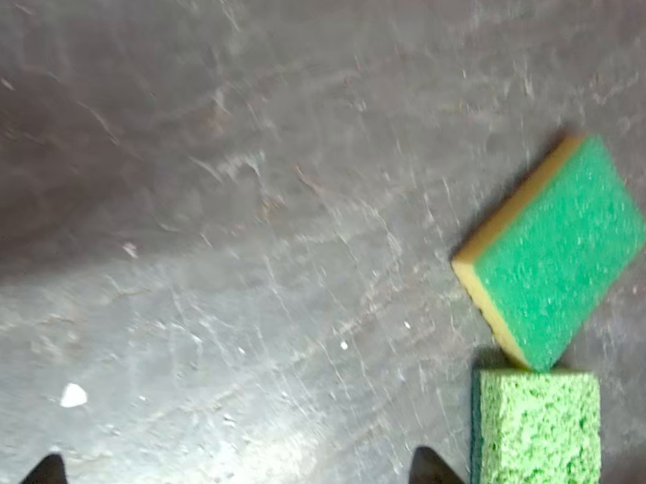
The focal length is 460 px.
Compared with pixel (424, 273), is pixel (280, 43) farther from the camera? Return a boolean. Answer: False
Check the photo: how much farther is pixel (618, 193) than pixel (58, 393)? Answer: ~13.0 centimetres.
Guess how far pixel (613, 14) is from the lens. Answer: ~34.0 centimetres.
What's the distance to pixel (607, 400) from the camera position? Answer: ~33.1 centimetres.
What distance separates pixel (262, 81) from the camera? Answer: ~21.9 centimetres.
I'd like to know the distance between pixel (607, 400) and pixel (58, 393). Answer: ~31.9 centimetres.
